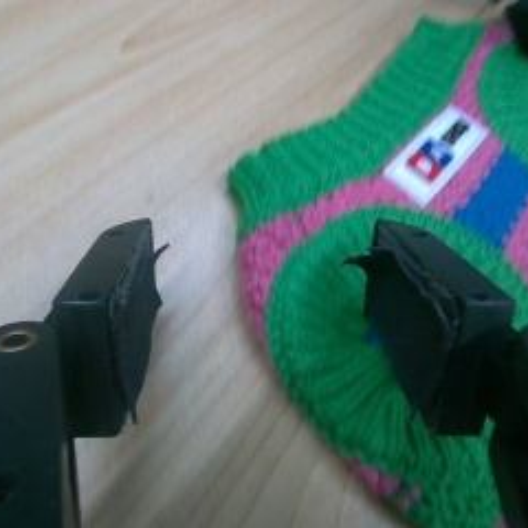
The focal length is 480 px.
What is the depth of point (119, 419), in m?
0.076
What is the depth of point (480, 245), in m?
0.121
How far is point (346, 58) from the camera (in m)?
0.164
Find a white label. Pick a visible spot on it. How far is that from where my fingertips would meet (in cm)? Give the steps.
Where the fingertips would meet: pixel (271, 272), depth ≈ 11.2 cm
White label: pixel (441, 148), depth ≈ 13.4 cm
Forward = object depth − fingertip depth = 13.4 − 11.2 = 2.2 cm
Right of the fingertips ≈ 5.0 cm
Down from the fingertips ≈ -3.5 cm
Total distance = √(forward² + right² + down²) = √(2.2² + 5.0² + (-3.5)²) = 6.5 cm
